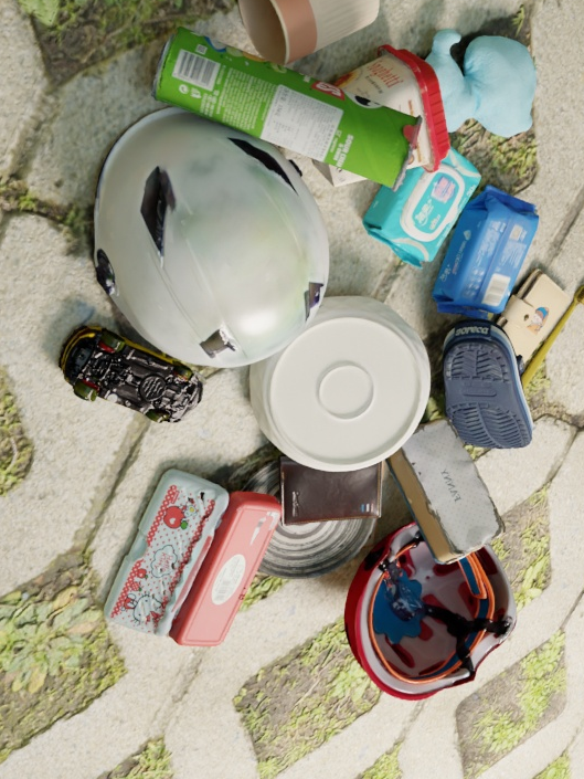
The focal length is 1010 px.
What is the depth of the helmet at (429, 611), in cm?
131.7
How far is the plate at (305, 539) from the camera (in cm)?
122.6
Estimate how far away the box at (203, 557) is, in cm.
116.3
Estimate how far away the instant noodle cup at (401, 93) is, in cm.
101.3
